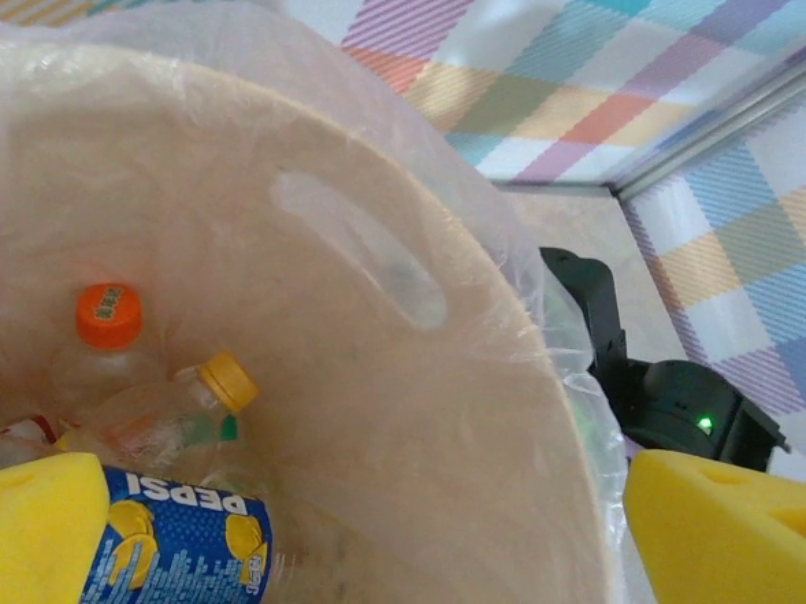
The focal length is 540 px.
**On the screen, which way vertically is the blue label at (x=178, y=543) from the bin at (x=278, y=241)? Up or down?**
Down

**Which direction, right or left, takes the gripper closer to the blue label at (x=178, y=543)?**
Left

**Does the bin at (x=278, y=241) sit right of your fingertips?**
No

